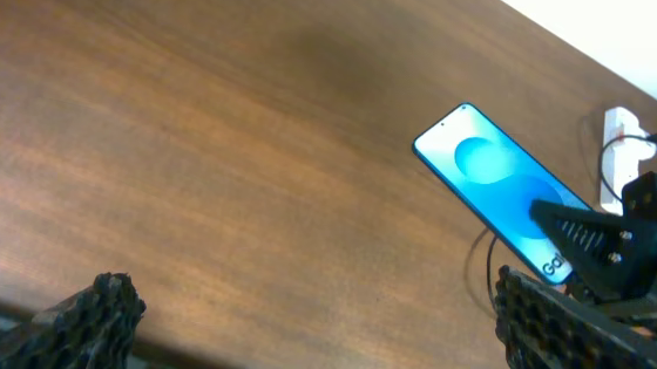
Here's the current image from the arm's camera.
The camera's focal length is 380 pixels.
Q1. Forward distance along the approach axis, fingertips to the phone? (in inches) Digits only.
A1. 8.1

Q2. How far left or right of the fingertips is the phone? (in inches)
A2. right: 5.8

